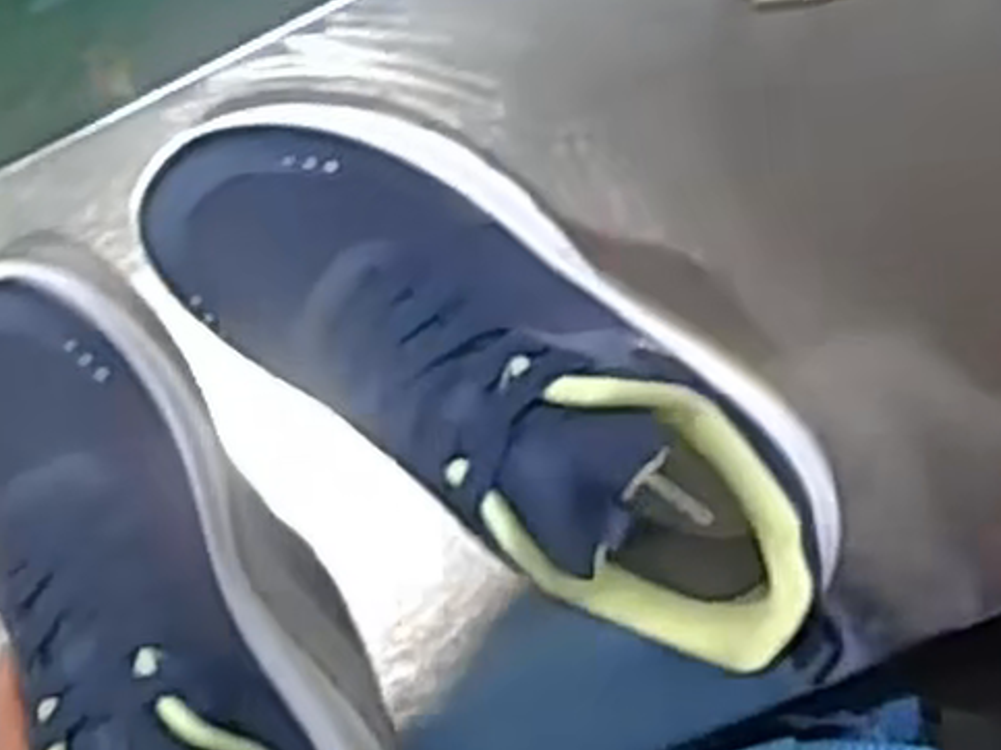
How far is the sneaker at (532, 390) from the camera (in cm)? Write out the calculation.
Opposite edges: (187, 134), (840, 652)
Physical span across the line of sight ≈ 23.7 cm
Span in pixels = √((840 − 187)² + (652 − 134)²) = 834 px
Focal length ≈ 1620 px
Distance from the camera = focal length × physical span ÷ span in pixels = 1620 × 23.7 ÷ 834 = 46.0 cm
